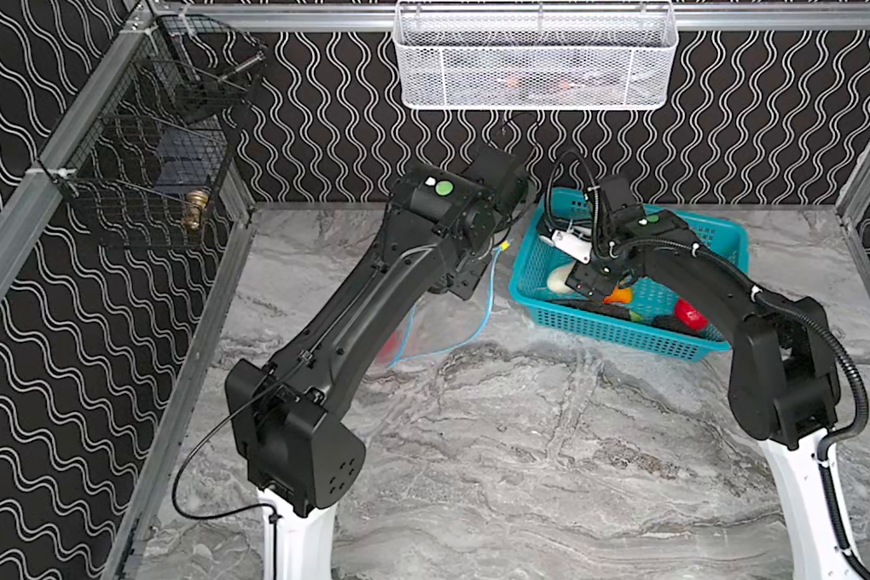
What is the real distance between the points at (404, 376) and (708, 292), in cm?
51.9
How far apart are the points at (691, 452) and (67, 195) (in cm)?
86.9
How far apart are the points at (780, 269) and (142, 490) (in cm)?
110.1
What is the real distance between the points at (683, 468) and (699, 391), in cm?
12.9
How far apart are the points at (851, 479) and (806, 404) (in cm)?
36.9
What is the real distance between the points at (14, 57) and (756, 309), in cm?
83.9
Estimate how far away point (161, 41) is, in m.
0.935
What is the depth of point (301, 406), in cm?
47.4
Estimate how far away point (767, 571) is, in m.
0.830
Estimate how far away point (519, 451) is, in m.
0.927
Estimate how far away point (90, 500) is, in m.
0.827
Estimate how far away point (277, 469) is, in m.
0.521
